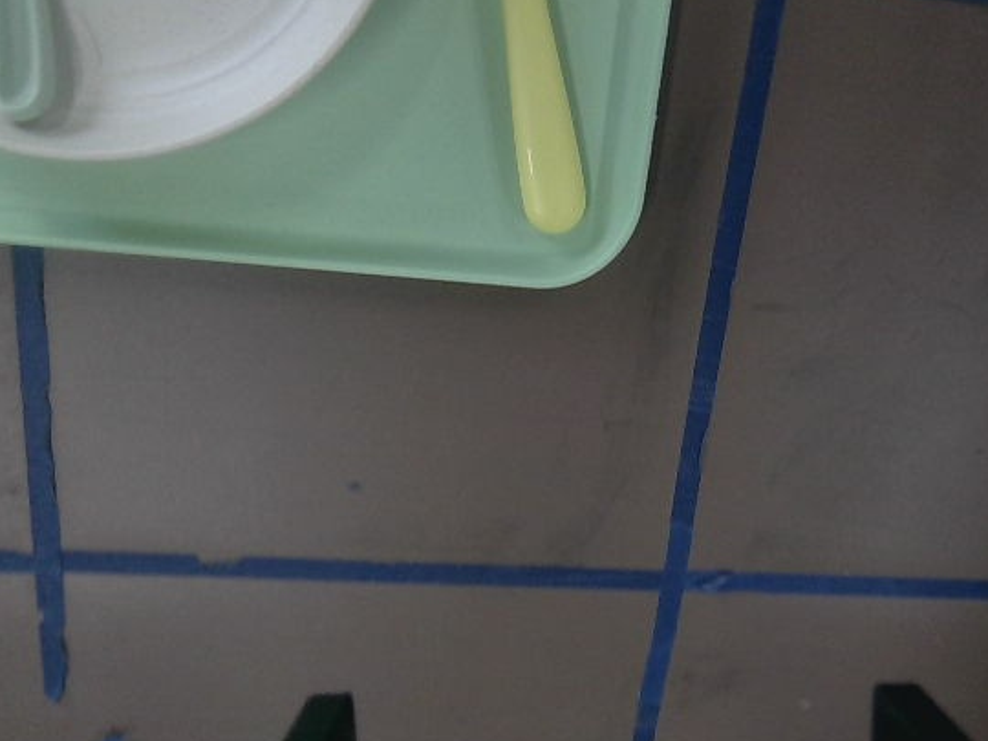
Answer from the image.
Please say whether the plate located at <178, 50> lies to the right of the robot's hand.
no
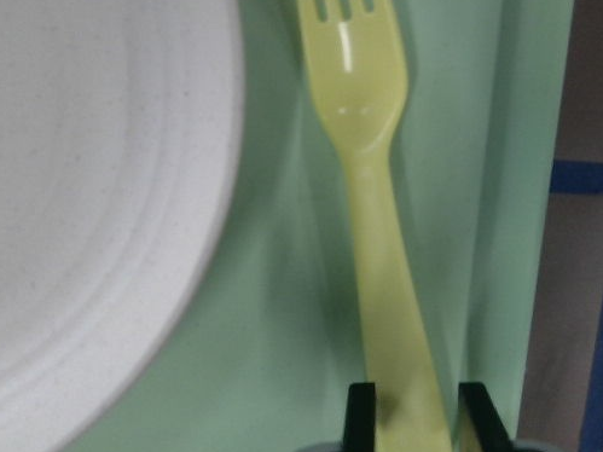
Please say whether the plate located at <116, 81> lies to the right of the robot's hand.
no
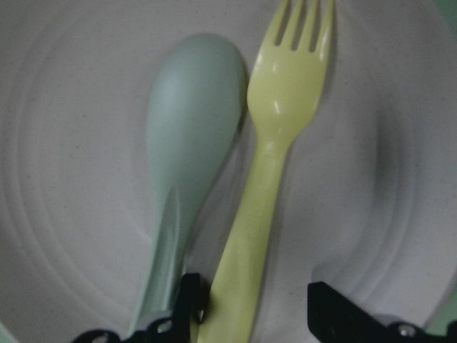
Please say whether the fork lies to the right of the robot's hand.
yes
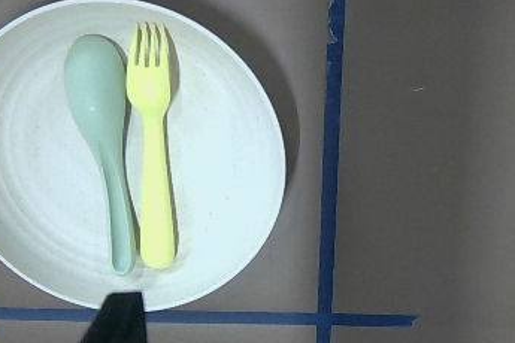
Please say whether the plate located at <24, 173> lies to the right of the robot's hand.
no
